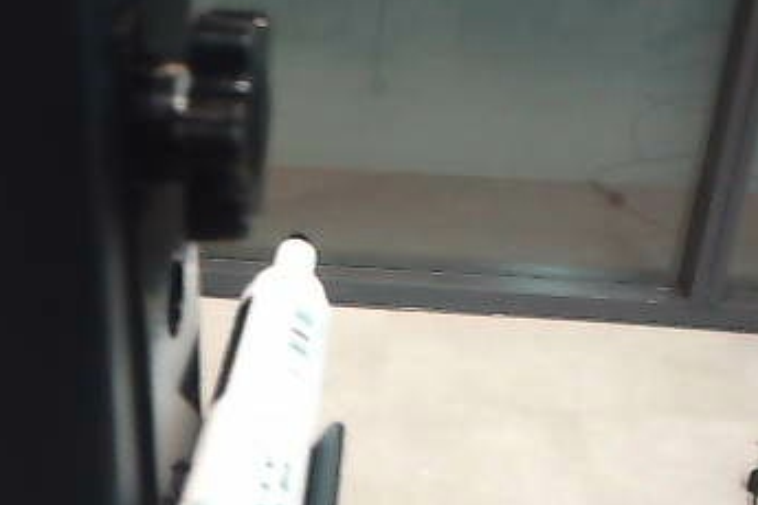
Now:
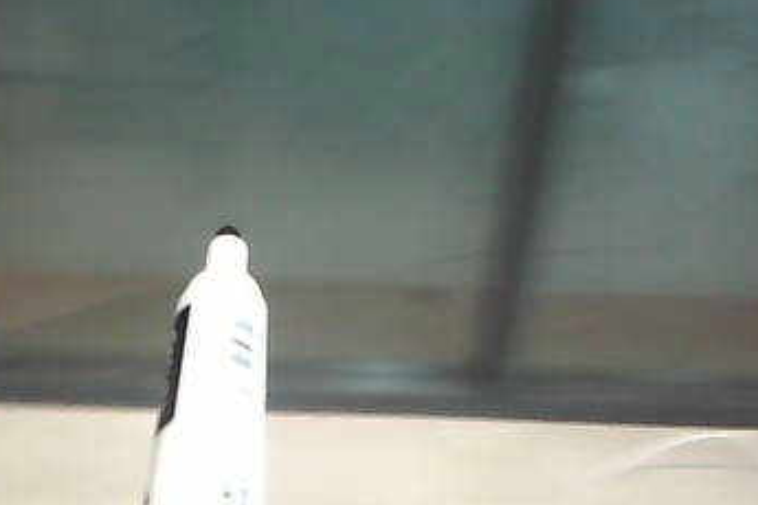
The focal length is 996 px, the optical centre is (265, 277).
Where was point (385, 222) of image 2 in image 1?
[585, 112]
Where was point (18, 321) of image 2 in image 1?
hidden
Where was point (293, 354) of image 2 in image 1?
[480, 255]
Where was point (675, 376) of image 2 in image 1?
out of view
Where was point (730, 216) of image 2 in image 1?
out of view
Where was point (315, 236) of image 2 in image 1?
[506, 126]
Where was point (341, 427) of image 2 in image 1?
[525, 328]
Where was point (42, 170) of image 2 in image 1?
hidden
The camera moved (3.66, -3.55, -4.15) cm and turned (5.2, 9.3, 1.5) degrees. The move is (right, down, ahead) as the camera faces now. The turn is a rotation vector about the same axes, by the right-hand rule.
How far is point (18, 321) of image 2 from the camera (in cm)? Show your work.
Match in image 1: hidden, so can't triangulate
Depth ≈ 196.7 cm
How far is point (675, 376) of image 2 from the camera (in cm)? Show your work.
Match in image 1: out of view, so can't triangulate
Depth ≈ 216.4 cm
